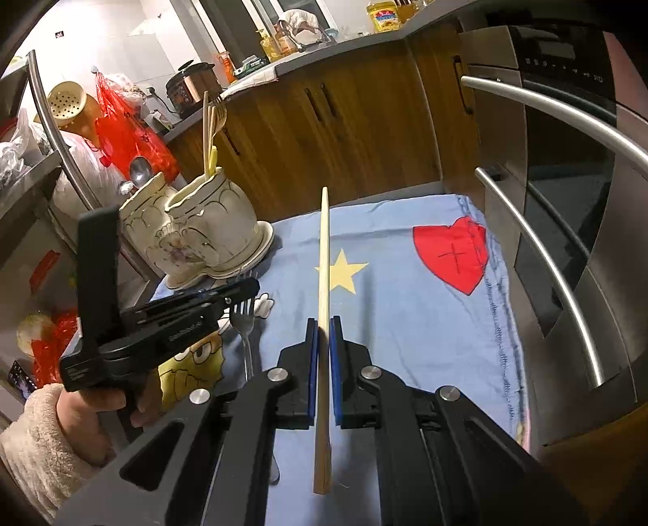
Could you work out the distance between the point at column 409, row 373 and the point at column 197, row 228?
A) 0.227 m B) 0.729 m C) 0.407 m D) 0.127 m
A)
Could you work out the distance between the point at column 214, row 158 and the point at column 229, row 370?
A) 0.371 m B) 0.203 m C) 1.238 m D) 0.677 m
B)
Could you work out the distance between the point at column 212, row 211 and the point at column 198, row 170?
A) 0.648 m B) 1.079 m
B)
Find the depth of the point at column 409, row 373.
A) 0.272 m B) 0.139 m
B)
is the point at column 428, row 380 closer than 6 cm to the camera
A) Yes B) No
B)
